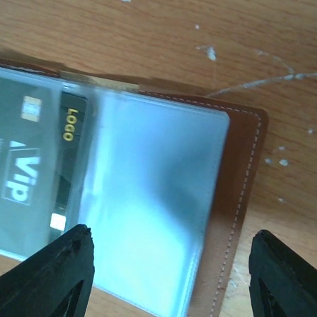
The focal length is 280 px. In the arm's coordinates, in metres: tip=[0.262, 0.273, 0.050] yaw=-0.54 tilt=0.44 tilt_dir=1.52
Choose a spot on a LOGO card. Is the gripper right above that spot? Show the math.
LOGO card: pixel (70, 142)
Where the gripper would land: (189, 212)
Gap right in the image ≈ -0.056 m
Gap up in the image ≈ 0.031 m
Image right, in the arm's axes = (cos(yaw), sin(yaw)) = (cos(-0.54), sin(-0.54)) = (0.858, -0.514)
Image up, in the arm's axes = (-sin(yaw), cos(yaw)) = (0.514, 0.858)
Move = gap right × image right + gap up × image up = -0.056 × (0.858, -0.514) + 0.031 × (0.514, 0.858) = (-0.032, 0.055) m
Goal = tip + move = (0.262, 0.273) + (-0.032, 0.055) = (0.230, 0.328) m
Distance to move = √((-0.032)² + 0.055²) = 0.064 m
Lined up (within 0.02 m)? 0.064 ≥ 0.02, so no
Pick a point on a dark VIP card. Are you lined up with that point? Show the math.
Dark VIP card: pixel (9, 167)
Where the gripper would land: (189, 212)
Gap right in the image ≈ -0.088 m
Gap up in the image ≈ 0.018 m
Image right, in the arm's axes = (cos(yaw), sin(yaw)) = (cos(-0.54), sin(-0.54)) = (0.858, -0.514)
Image up, in the arm's axes = (-sin(yaw), cos(yaw)) = (0.514, 0.858)
Move = gap right × image right + gap up × image up = -0.088 × (0.858, -0.514) + 0.018 × (0.514, 0.858) = (-0.066, 0.061) m
Goal = tip + move = (0.262, 0.273) + (-0.066, 0.061) = (0.196, 0.334) m
Distance to move = √((-0.066)² + 0.061²) = 0.090 m
Lined up (within 0.02 m)? 0.090 ≥ 0.02, so no
